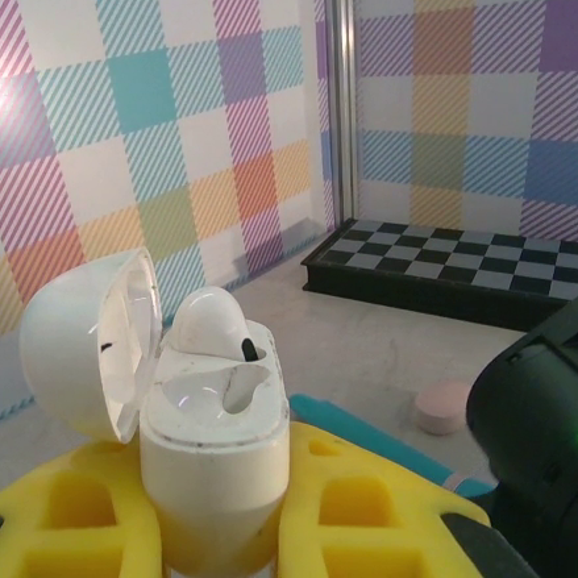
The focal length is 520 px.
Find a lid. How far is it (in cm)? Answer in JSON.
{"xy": [90, 331], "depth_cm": 6.5}
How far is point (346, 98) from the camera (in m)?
0.867
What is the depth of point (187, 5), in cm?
64.9
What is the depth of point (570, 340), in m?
0.156
